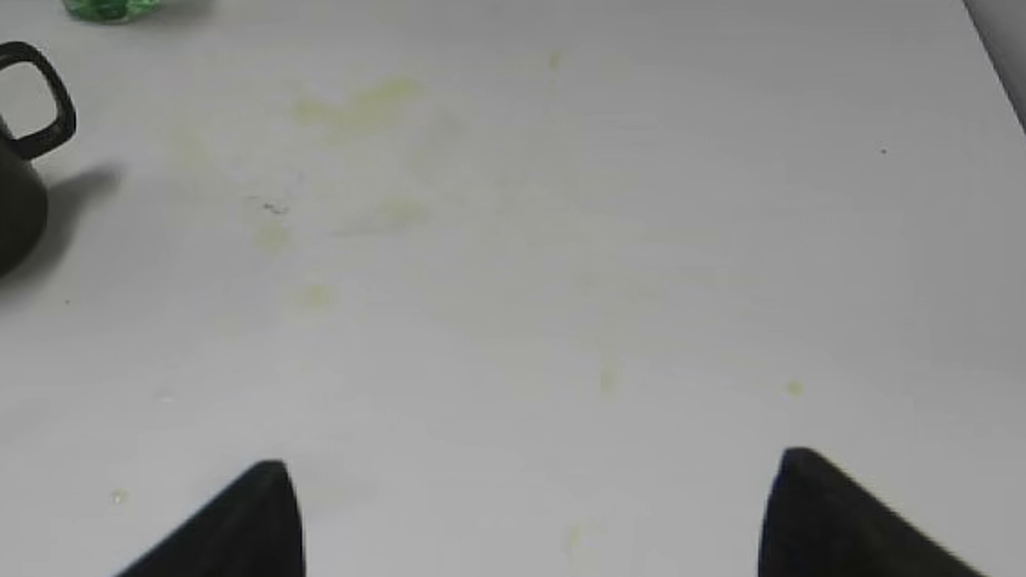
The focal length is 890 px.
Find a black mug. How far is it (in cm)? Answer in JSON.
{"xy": [6, 199], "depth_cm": 39.1}
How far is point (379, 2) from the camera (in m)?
0.559
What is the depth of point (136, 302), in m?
0.399
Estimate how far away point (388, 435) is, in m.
0.362
